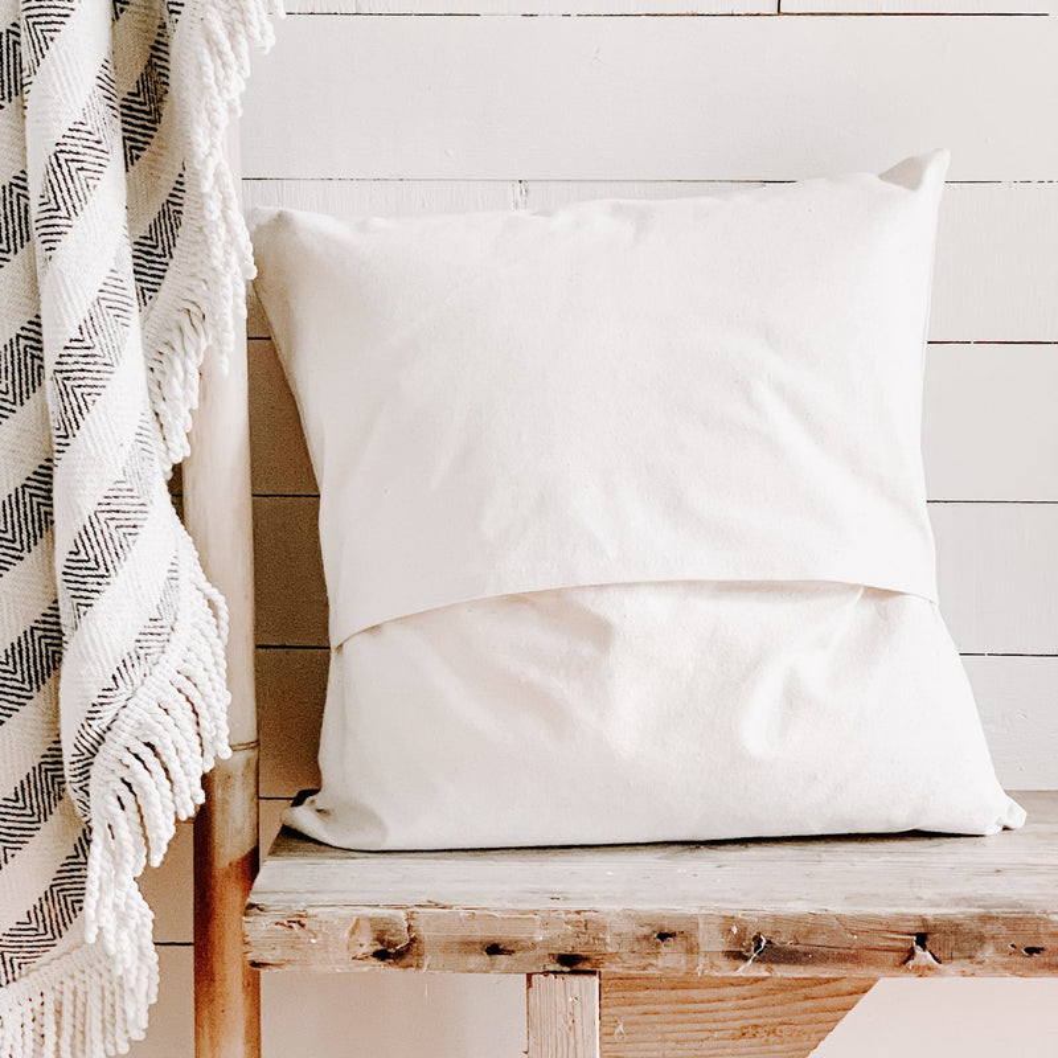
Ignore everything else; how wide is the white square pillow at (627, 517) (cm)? 54.0 cm
